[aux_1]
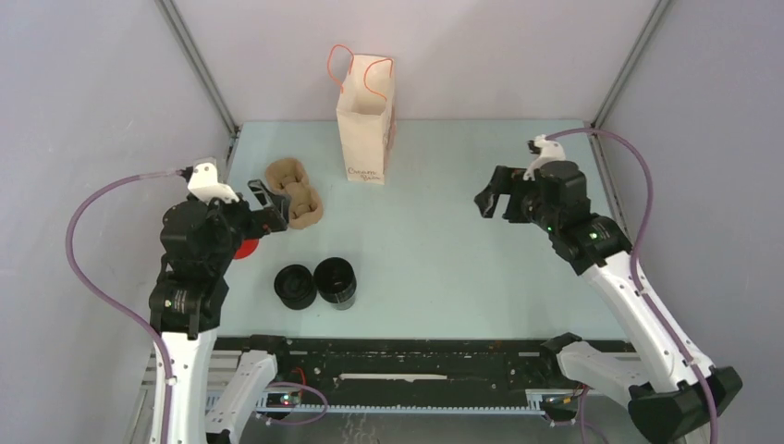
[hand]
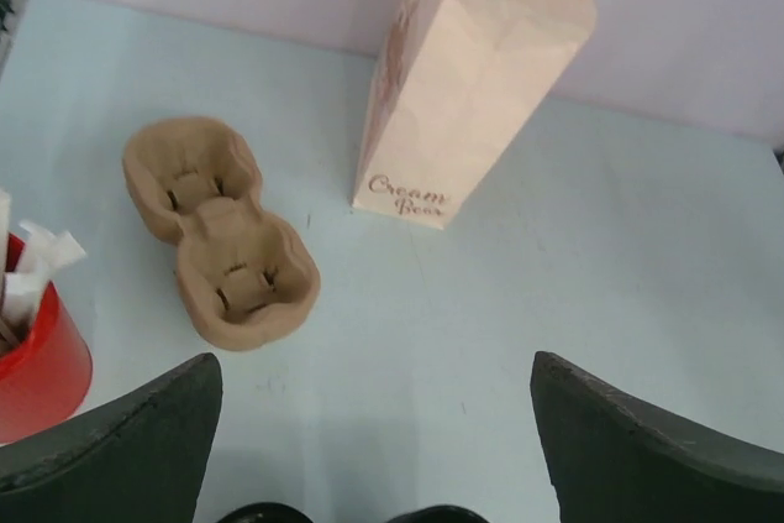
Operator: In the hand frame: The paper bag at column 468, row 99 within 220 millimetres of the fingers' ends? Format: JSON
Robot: {"value": false}
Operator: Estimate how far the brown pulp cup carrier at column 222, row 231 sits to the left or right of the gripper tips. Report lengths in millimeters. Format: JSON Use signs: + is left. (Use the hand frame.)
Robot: {"left_mm": 130}
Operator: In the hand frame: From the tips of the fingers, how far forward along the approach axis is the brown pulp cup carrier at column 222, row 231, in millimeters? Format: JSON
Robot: {"value_mm": 245}
